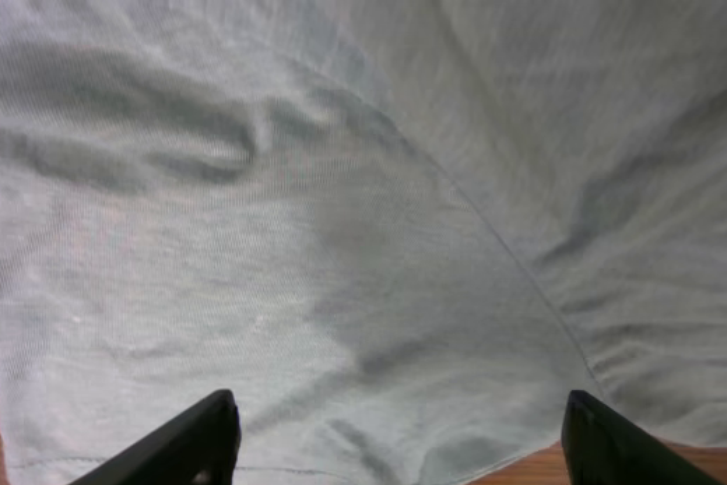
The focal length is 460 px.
The fingertips would come level with the fabric at (401,215) after a forward move of 0.039m.
Aiming the tool tip at the fabric at (401,215) without moving forward requires 0.000m to the right and 0.029m up.
